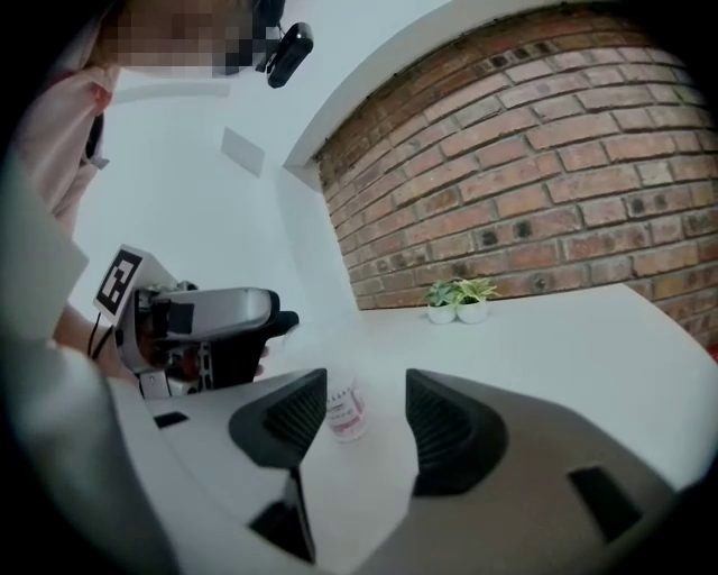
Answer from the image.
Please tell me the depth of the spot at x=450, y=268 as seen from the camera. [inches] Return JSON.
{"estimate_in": 16.0}
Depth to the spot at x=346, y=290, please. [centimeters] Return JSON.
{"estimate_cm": 67.9}
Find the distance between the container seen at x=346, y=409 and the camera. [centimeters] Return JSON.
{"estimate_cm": 14.1}
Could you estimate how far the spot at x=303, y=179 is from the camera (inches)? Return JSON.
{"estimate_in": 24.1}
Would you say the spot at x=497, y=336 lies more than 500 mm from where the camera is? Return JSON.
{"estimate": false}
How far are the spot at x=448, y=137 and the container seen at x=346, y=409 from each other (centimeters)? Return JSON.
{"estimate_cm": 55.4}
